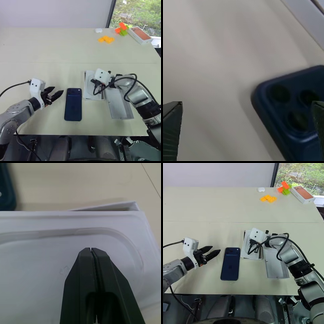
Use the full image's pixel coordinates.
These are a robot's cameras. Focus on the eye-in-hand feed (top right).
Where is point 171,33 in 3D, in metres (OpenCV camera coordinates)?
(-0.048, -0.031, 0.169)

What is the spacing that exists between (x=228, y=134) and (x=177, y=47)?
65 millimetres

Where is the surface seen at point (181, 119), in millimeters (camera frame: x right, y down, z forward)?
(-24, 15, 99)

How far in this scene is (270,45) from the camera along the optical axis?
0.654ft

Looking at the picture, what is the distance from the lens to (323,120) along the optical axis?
96mm

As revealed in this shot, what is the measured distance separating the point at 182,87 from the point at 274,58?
76mm

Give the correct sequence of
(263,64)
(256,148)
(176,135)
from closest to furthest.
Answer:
(176,135), (256,148), (263,64)

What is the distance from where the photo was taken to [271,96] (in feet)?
0.523

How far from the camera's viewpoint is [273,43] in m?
0.203

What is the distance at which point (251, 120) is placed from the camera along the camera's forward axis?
0.508 feet

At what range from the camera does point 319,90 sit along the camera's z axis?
178 millimetres

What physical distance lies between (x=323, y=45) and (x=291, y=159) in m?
0.115

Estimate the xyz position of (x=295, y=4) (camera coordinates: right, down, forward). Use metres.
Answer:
(0.045, -0.067, 0.233)

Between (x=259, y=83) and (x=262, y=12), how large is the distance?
0.073m

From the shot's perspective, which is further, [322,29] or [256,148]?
[322,29]

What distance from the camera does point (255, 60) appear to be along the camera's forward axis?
0.184 m

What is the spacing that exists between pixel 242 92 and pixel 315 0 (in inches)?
4.74

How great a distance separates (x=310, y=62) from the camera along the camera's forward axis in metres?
0.206

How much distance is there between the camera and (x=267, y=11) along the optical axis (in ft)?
0.727

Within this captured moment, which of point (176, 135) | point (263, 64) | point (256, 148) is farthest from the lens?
point (263, 64)

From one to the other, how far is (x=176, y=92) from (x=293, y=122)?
2.79 inches

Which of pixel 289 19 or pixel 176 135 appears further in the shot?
pixel 289 19

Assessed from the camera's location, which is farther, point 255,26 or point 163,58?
point 255,26
